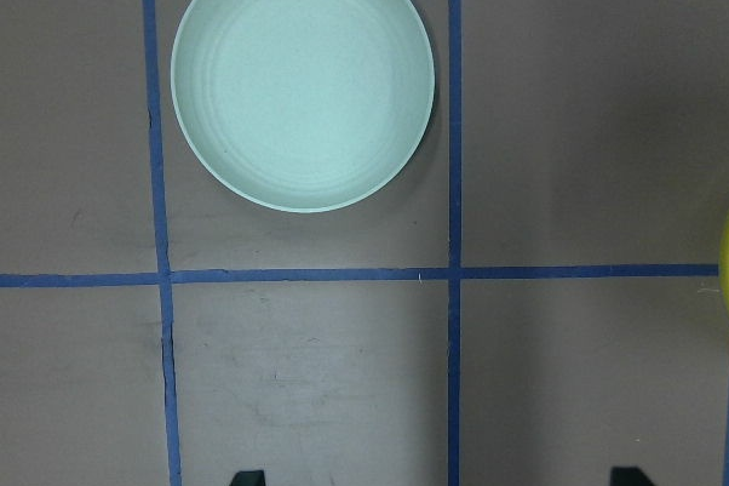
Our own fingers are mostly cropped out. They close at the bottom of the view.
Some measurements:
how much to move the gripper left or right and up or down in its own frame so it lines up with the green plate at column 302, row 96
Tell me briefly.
The gripper should go 0.084m left and 0.174m up.
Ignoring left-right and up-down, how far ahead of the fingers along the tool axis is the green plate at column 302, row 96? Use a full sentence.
The approach depth from the fingertips to the green plate at column 302, row 96 is about 0.307m.
